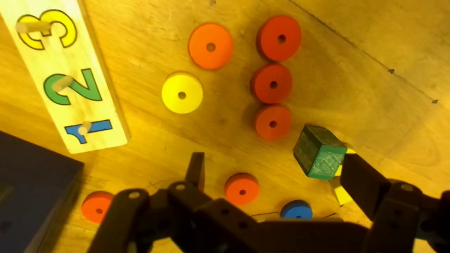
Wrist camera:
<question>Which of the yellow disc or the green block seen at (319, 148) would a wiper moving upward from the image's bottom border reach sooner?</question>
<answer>The green block.</answer>
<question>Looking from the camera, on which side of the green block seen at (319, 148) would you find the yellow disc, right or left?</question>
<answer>Left.</answer>
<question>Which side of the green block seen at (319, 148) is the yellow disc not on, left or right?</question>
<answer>Right.</answer>
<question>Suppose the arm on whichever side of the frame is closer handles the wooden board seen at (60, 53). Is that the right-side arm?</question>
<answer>No.</answer>
